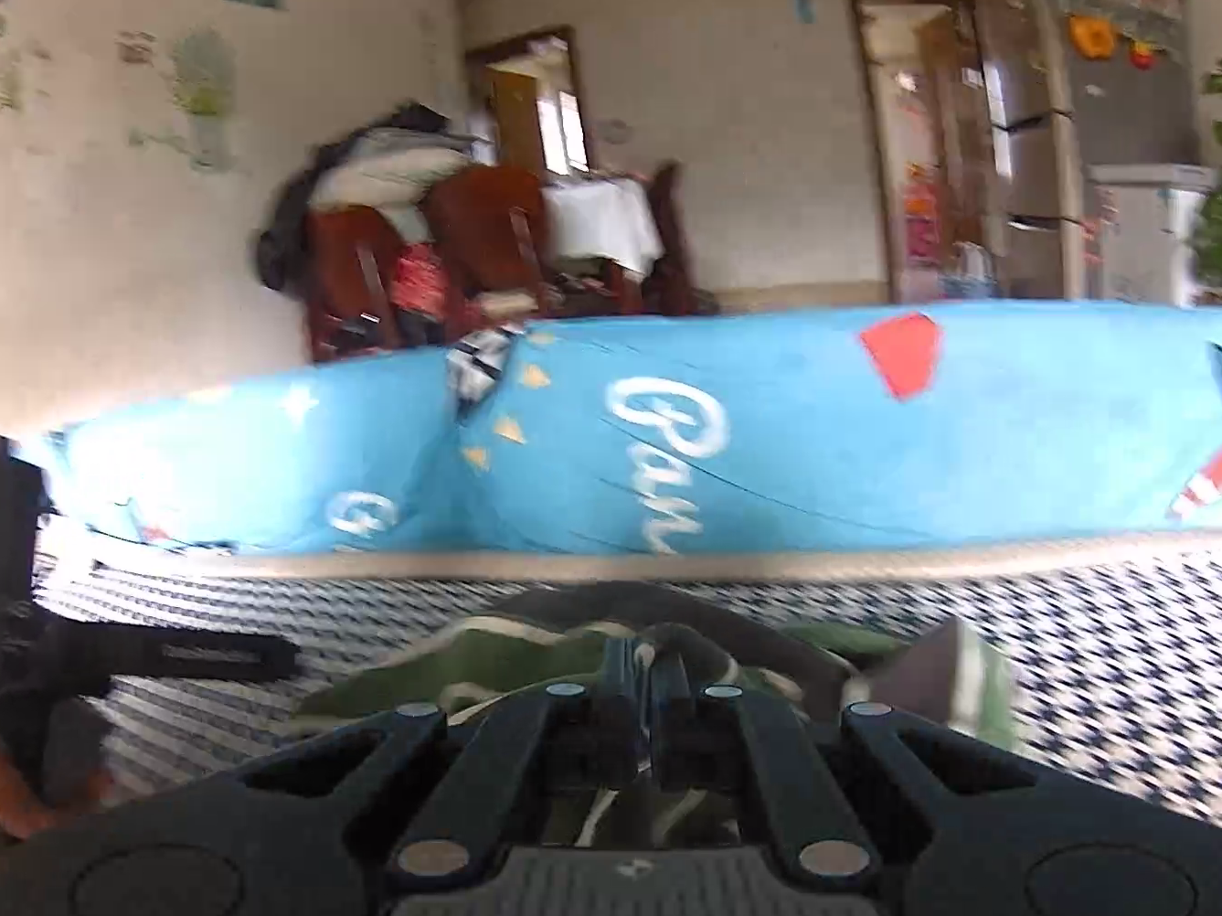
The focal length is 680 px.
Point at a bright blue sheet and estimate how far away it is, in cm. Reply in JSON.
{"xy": [948, 426], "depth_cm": 44.9}
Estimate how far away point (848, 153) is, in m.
3.64
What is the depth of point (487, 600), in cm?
50.4
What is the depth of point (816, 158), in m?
3.69
